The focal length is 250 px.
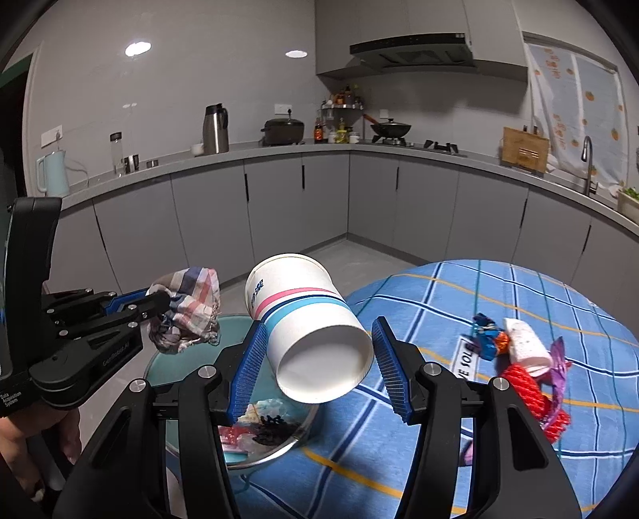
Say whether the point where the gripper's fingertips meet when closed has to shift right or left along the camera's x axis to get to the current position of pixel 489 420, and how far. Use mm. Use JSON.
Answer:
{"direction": "right", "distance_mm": 52}

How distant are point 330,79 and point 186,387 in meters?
2.594

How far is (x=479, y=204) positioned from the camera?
44.50 inches

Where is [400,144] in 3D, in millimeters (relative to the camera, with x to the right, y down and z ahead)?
(608, -850, 1566)

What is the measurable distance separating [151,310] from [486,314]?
1.322ft

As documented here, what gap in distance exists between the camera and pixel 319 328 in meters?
0.103

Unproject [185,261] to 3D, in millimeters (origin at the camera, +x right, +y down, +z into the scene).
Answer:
(-665, -4, 1133)

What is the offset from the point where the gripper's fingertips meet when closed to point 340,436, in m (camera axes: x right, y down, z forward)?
(0.018, 0.104, 0.033)

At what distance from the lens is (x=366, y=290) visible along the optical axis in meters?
0.405

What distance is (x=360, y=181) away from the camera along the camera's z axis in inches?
67.14

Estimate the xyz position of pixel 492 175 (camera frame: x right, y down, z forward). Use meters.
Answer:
(0.941, -0.464, 1.014)

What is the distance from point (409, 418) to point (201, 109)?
1.871 meters

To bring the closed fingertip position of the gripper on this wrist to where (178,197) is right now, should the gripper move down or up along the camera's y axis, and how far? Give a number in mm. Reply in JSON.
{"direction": "up", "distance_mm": 338}

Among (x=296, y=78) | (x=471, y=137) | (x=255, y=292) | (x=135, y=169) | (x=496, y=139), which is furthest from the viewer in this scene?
(x=296, y=78)

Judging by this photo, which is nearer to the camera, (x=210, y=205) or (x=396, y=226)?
(x=210, y=205)

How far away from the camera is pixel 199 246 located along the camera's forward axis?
1.163 metres

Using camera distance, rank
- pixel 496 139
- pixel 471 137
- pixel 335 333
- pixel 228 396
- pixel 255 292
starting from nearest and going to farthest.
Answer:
pixel 228 396 → pixel 335 333 → pixel 255 292 → pixel 496 139 → pixel 471 137

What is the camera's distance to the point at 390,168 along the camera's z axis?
1.479 m

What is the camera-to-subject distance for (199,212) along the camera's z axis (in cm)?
109.5

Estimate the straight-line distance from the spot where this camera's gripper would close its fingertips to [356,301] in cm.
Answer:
27.0

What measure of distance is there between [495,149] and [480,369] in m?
1.834

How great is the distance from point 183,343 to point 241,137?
180.6 centimetres

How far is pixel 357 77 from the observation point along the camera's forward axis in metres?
1.863

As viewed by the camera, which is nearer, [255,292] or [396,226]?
[255,292]

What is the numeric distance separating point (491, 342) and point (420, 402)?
0.791 ft

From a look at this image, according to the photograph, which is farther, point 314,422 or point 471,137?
point 471,137

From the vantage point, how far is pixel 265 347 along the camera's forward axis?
0.379ft
